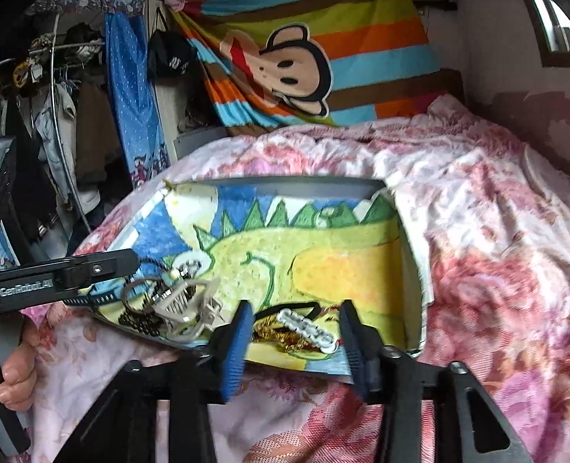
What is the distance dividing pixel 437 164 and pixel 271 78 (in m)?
1.15

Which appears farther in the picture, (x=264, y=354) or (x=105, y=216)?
(x=105, y=216)

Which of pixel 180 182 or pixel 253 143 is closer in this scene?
pixel 180 182

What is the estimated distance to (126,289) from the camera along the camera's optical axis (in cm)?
19.3

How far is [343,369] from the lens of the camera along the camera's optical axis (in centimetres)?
11.9

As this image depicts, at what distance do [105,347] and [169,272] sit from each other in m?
0.12

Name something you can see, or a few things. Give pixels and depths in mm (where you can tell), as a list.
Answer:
- white hair clip (311, 327): 166 mm
- gold chain (279, 337)

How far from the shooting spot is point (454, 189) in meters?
0.37

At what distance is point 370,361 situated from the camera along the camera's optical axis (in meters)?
0.07

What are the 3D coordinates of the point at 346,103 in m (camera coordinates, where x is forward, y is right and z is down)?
(1.298, 0.372, -0.800)

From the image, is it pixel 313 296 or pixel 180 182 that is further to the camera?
pixel 180 182

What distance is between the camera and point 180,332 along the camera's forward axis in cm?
16.6

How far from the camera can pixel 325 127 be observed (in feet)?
3.67

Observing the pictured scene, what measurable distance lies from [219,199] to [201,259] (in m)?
0.12

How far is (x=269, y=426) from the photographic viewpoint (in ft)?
0.43

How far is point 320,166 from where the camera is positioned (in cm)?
66.1

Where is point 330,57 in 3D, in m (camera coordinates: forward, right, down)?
(1.169, 0.270, -1.084)

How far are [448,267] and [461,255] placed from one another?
32 mm
